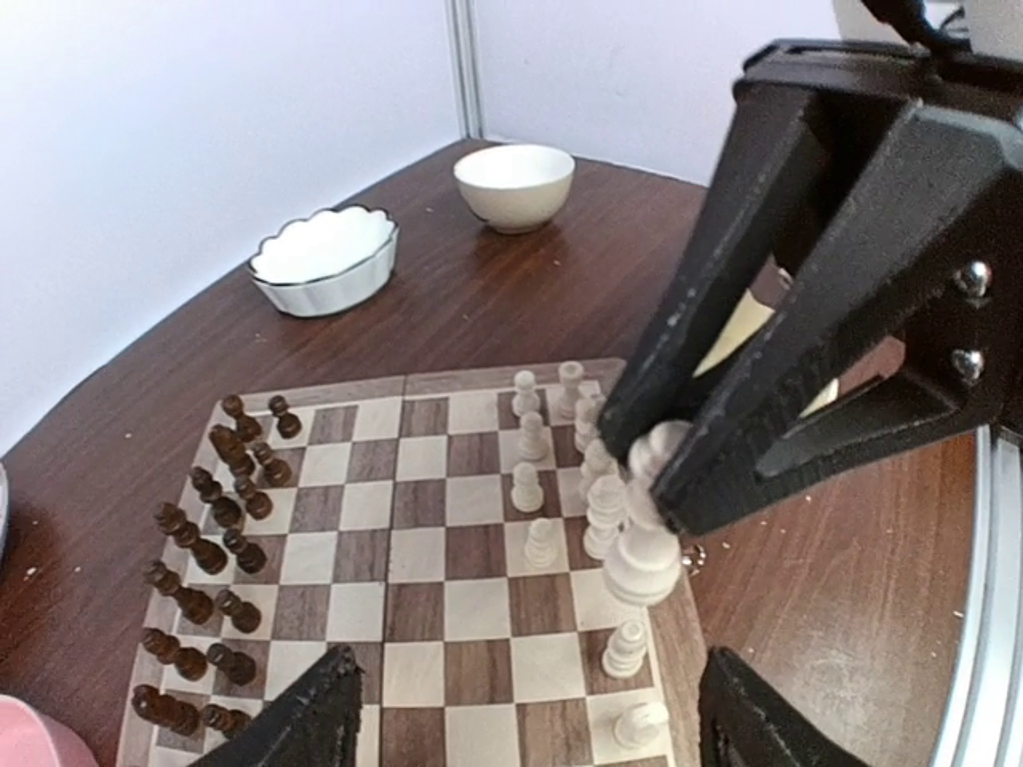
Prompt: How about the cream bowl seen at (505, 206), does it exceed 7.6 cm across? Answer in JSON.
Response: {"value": true}

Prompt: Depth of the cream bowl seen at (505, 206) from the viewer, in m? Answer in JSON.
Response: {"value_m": 0.472}

